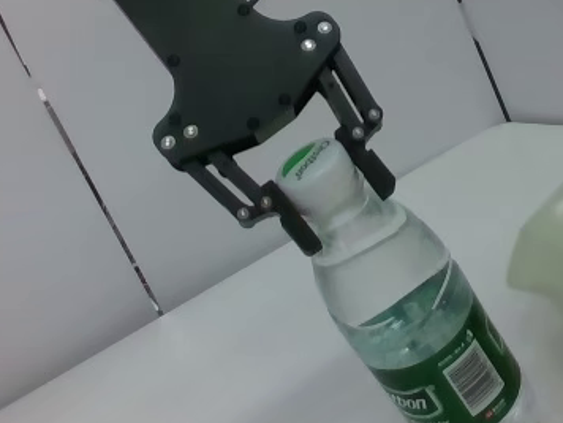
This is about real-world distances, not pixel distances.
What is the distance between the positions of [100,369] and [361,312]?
18.44 inches

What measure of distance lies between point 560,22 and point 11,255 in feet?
1.705

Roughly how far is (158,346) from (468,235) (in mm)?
280

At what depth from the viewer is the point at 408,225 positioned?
418mm

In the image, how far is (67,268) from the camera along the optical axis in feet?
2.895

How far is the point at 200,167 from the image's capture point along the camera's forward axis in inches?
15.98

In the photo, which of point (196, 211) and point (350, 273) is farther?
point (196, 211)

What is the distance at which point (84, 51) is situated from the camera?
0.857 m

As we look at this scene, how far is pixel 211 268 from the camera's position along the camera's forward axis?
92.7cm

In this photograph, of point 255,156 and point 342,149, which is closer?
point 342,149

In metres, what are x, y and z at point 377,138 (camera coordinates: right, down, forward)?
(0.096, -0.073, 0.955)

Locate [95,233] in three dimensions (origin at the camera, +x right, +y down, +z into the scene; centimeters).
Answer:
(-16.7, 1.9, 88.7)

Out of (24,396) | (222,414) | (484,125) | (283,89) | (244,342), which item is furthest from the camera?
(484,125)

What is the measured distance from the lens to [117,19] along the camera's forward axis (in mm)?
860

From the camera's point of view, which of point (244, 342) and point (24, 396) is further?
point (24, 396)

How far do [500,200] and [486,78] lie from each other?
0.240 m

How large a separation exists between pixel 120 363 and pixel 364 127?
0.493 metres

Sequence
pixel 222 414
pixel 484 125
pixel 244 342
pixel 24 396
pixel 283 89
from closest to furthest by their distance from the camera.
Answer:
pixel 283 89 → pixel 222 414 → pixel 244 342 → pixel 24 396 → pixel 484 125

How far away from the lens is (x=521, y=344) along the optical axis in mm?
552

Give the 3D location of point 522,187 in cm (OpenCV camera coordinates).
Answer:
(20.0, -1.9, 78.3)

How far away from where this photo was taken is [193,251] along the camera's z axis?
0.919 meters

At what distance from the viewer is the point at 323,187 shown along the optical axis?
40.7 cm

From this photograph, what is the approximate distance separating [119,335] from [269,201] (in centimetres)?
52.9
